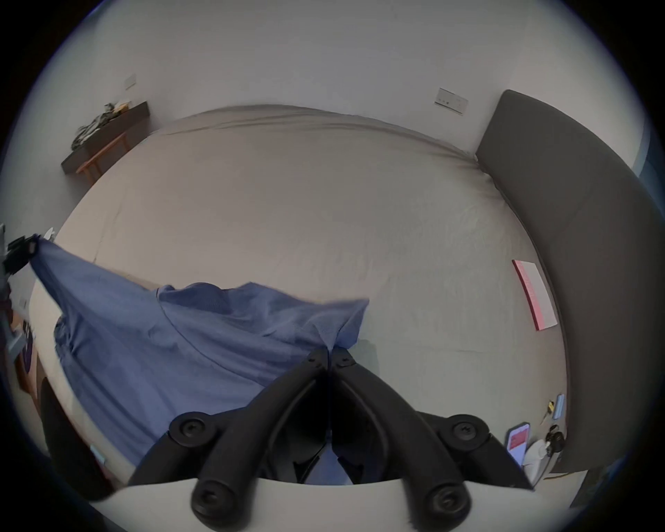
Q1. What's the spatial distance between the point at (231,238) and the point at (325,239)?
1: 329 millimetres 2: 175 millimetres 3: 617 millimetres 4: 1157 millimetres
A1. 2

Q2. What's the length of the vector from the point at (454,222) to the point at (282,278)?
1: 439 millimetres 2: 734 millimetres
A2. 1

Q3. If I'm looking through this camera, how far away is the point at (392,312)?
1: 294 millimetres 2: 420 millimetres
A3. 1

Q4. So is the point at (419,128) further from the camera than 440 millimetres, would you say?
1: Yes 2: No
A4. 1

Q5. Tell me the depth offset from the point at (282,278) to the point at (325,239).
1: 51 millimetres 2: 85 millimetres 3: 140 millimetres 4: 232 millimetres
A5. 1

